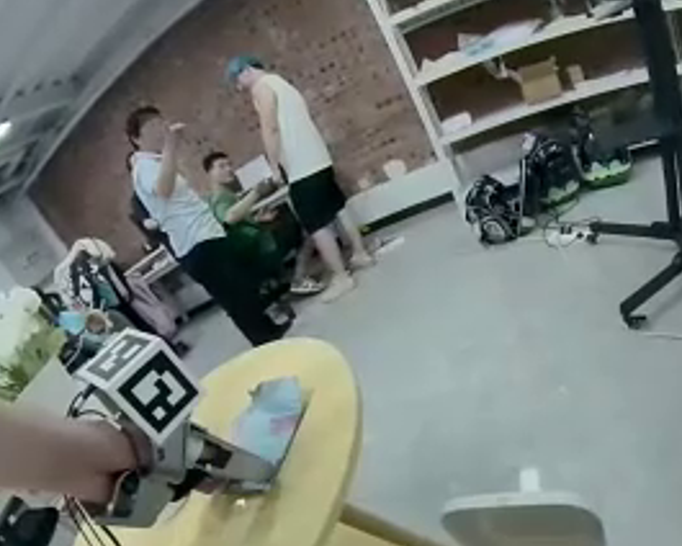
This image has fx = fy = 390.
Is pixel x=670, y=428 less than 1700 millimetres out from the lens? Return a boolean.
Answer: True
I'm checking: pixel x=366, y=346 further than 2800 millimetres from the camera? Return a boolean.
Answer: False
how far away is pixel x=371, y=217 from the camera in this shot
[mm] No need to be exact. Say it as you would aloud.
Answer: Three thousand six hundred ninety-nine millimetres.
